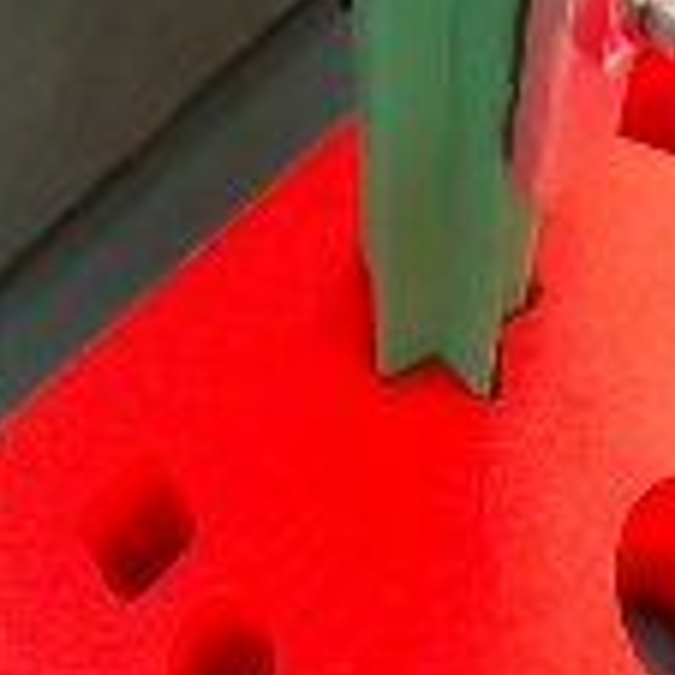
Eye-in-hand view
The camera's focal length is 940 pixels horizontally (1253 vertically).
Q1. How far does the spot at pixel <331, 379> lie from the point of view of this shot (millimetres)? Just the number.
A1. 180

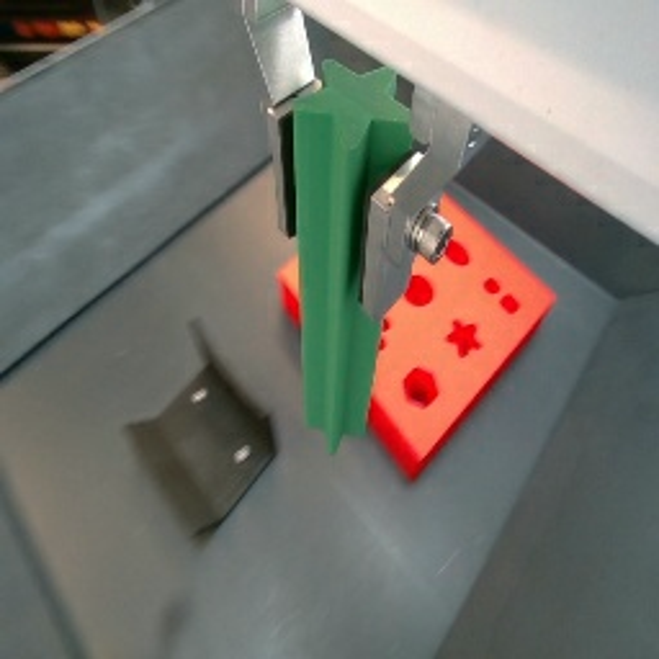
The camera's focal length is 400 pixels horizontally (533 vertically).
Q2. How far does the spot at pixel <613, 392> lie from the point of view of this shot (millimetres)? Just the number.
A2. 425

